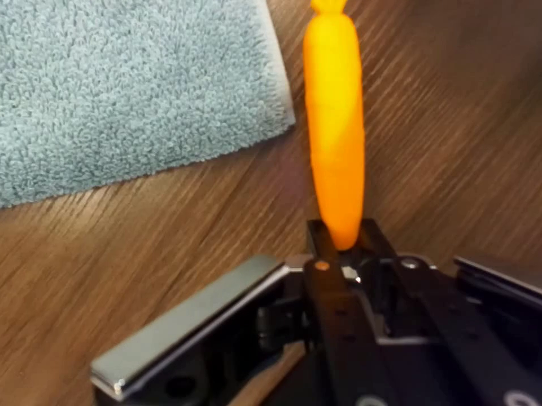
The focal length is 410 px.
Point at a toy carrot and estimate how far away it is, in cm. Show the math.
Position in the image: (335, 113)
Edges: (307, 126), (363, 124)
Size in pixels = sqrt((363 - 307)^2 + (126 - 124)^2) = 56 px
Real size ≈ 2.1 cm
Distance = focal length * real size / size in pixels = 410 * 2.1 / 56 = 15.4 cm
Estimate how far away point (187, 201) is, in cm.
19.4
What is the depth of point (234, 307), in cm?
10.5
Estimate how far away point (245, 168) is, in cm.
19.1
